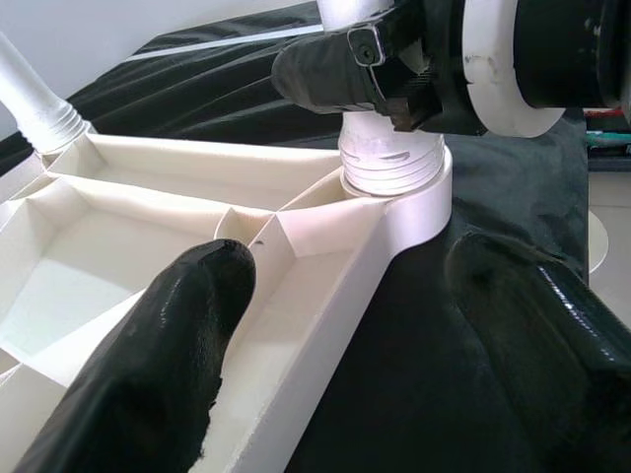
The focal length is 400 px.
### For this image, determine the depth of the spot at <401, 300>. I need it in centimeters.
about 18.6 centimeters

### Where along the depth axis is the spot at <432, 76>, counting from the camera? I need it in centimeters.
about 11.8 centimeters

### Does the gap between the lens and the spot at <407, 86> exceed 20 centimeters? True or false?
false

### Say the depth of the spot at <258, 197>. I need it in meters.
about 0.250 meters

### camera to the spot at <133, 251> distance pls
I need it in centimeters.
about 24.3 centimeters

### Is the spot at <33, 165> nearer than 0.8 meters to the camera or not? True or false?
true

